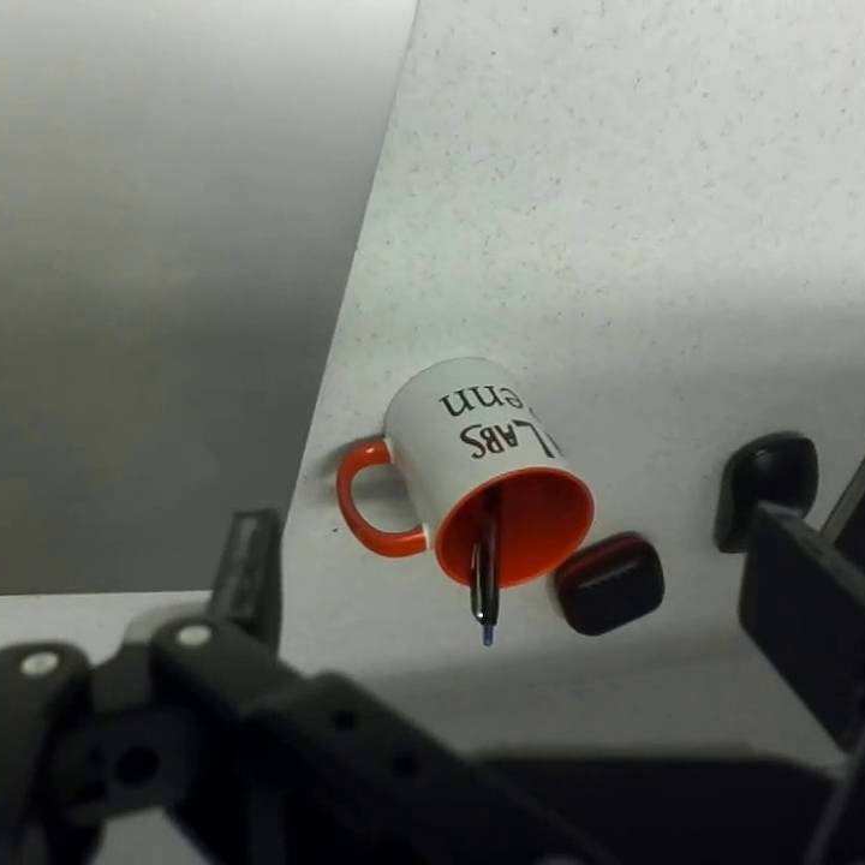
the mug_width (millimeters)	107
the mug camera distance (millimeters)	445
